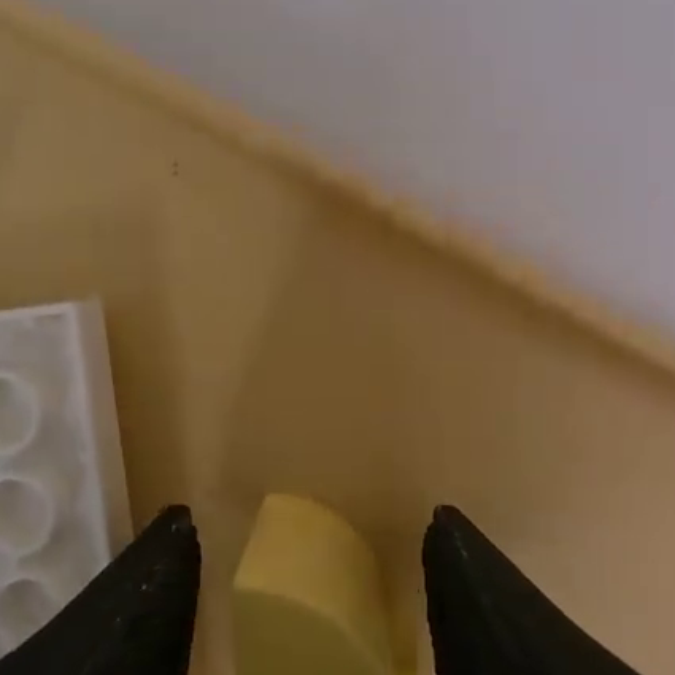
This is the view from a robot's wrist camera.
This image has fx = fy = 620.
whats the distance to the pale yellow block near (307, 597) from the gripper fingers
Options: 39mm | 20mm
20mm
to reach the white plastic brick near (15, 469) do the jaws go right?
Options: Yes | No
No
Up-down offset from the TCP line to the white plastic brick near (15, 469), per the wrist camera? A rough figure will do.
10mm up
